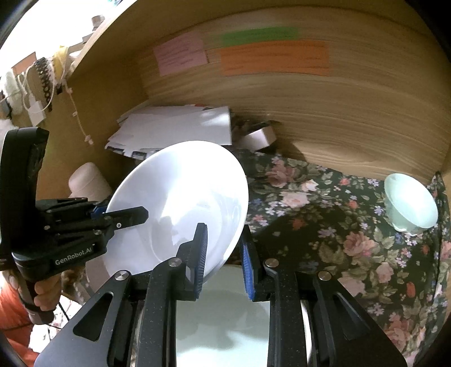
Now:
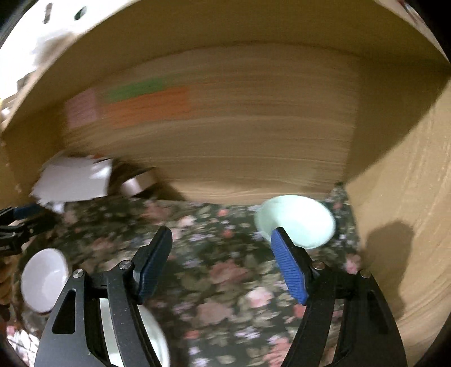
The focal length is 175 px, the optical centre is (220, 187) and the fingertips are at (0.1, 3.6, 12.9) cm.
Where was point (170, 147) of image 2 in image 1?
[299, 101]
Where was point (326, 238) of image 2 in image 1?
[431, 224]
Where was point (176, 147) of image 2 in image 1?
[306, 102]
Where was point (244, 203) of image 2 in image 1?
[362, 175]
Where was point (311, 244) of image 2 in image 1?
[420, 225]
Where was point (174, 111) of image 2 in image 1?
[308, 64]
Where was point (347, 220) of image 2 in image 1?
[444, 209]
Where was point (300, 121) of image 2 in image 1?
[417, 103]
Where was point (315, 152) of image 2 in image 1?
[426, 136]
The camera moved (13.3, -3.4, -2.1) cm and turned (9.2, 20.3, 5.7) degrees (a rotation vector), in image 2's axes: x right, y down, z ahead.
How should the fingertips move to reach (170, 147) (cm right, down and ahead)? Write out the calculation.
Same point in image 1: (299, 101)
Lens distortion: too large to triangulate
Estimated depth ≈ 34.2 cm
Right of the camera ≈ -10.5 cm
Down from the camera ≈ -8.2 cm
From the fingertips = (right, down, depth) - fingertips = (-10.5, -8.2, 34.2) - (0.1, 3.6, 12.9) = (-10.6, -11.8, 21.3) cm
Between the fingers? no
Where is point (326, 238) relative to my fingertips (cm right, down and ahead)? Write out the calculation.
Same point in image 1: (431, 224)
Lens distortion: too large to triangulate
Estimated depth ≈ 23.4 cm
Right of the camera ≈ 17.0 cm
Down from the camera ≈ 8.3 cm
From the fingertips = (right, down, depth) - fingertips = (17.0, 8.3, 23.4) - (0.1, 3.6, 12.9) = (16.9, 4.7, 10.5) cm
Between the fingers? no
